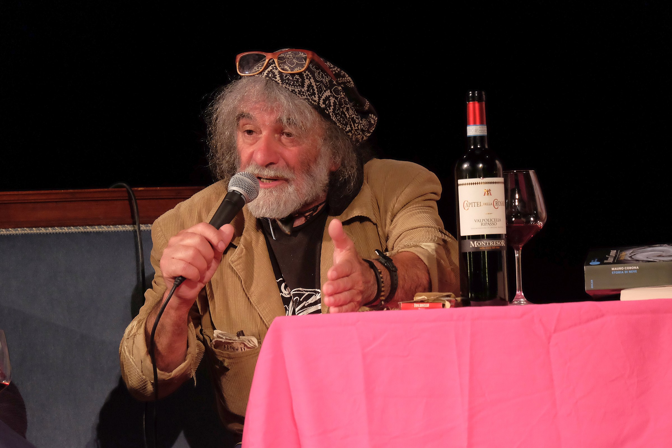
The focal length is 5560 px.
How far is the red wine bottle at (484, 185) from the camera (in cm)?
862.0
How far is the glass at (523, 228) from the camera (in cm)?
871.0
